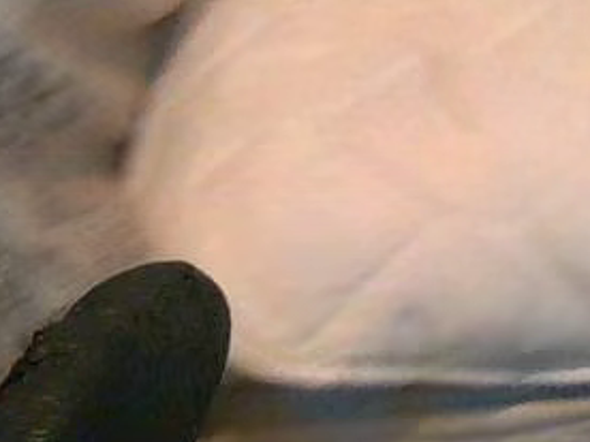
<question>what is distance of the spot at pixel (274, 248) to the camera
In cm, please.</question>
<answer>40.5 centimeters</answer>
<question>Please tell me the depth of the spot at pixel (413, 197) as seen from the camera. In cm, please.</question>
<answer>40.7 centimeters</answer>
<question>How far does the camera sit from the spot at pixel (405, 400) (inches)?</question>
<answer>15.4 inches</answer>
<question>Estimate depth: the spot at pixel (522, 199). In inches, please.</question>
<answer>15.6 inches</answer>
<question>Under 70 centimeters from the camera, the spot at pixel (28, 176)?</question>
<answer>yep</answer>
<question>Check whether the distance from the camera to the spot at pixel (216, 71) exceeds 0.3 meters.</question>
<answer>yep</answer>
